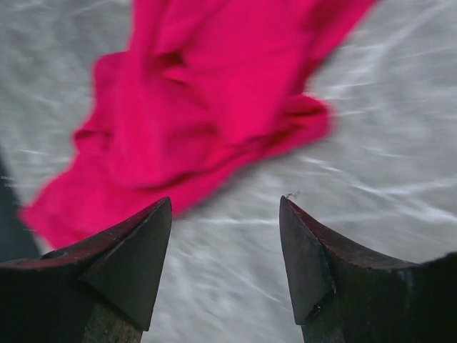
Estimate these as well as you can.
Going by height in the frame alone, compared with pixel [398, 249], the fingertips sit higher.
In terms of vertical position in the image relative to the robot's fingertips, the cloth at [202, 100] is further up.
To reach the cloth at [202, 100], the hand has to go left.
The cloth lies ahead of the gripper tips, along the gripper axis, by 11.8 centimeters.
